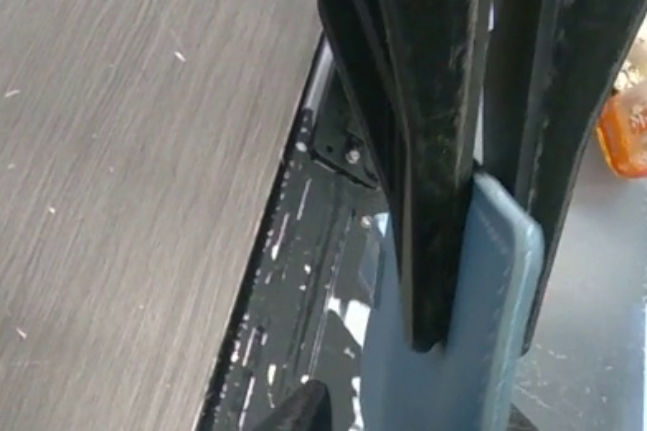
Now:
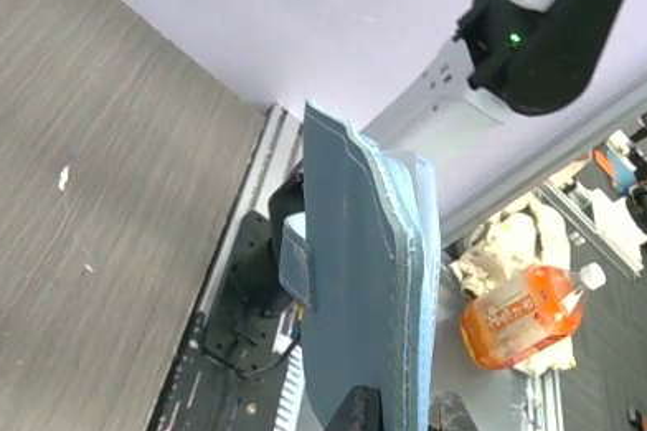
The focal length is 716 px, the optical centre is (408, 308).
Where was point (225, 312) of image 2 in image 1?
[335, 110]
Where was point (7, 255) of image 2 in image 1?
[87, 41]
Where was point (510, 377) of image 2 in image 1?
out of view
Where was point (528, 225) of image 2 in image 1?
out of view
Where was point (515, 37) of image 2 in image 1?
out of view
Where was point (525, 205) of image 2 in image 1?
out of view
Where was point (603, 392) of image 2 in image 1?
out of view
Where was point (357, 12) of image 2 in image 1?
out of view
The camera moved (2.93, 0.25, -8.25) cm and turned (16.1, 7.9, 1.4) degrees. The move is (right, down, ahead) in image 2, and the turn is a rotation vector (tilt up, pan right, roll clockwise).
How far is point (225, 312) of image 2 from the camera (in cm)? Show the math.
Match in image 1: (335, 110)
Lens distortion: small
Without the rotation = (335, 110) rotated by (-16.1, -7.9, -1.4) degrees = (235, 317)
Disparity in x = 235 - 225 = 10 px
Pixels from centre = 235 - 408 = -173 px
Depth = (focal length × move right - pixels from centre × move ahead) / disparity = (716 × 2.93 - (-173) × (-8.25)) / 10 = (2097.88 - 1427.25) / 10 = 670.63 / 10 = 67.1 cm
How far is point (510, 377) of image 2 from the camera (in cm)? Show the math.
Match in image 1: out of view, so can't triangulate
Depth by eye ≈ 103.4 cm
